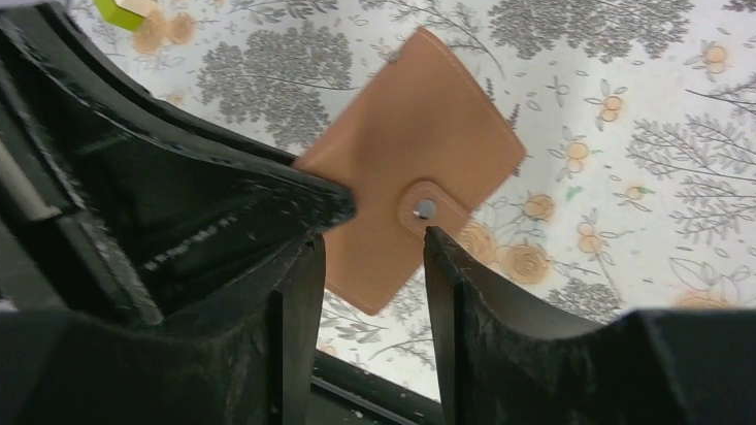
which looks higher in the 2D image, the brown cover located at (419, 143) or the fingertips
The brown cover located at (419, 143).

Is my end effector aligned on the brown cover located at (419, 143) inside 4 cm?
Yes.

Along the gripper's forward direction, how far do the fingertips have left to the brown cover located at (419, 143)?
0.045 m.

